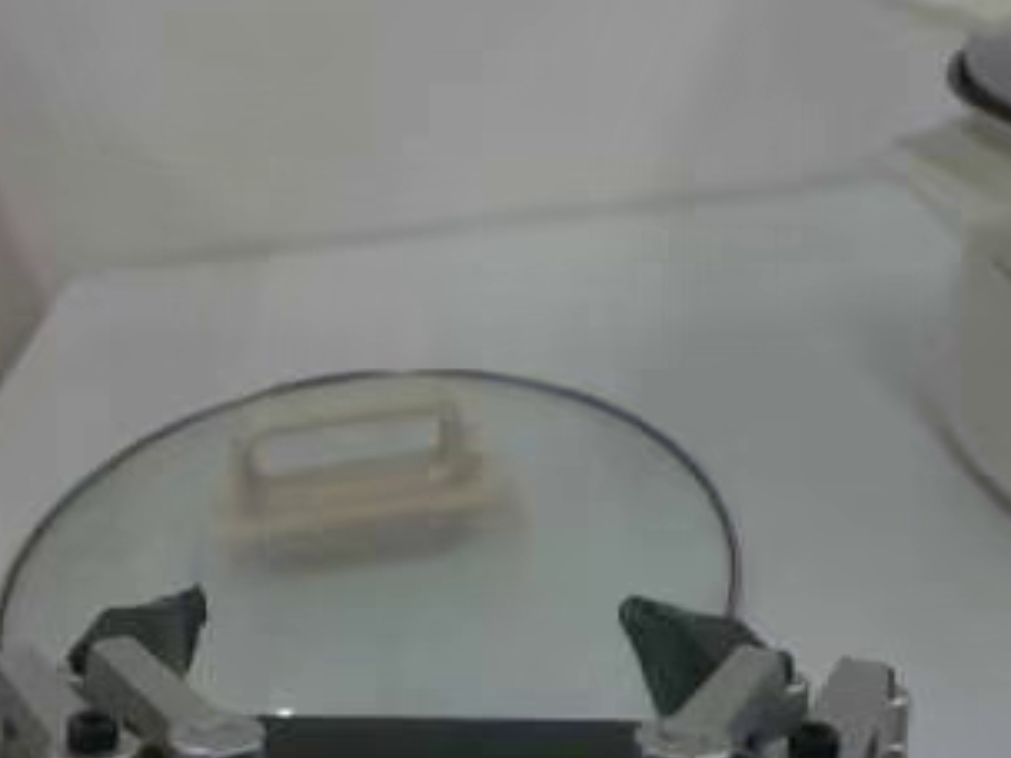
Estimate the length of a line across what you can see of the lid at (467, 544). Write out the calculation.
Actual size ≈ 28.3 cm
Endpoints: (33, 536), (734, 549)
Apparent size = √((734 - 33)² + (549 - 536)²) = 701 px
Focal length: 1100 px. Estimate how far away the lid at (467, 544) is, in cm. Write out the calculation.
Distance from the camera = focal length · actual size / apparent size = 1100 · 28.3 / 701 = 44.4 cm
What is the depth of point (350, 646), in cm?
38.3
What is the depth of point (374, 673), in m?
0.371
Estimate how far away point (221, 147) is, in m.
0.712
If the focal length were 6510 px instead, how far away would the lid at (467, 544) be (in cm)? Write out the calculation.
Distance from the camera = focal length · actual size / apparent size = 6510 · 28.3 / 701 = 262.8 cm
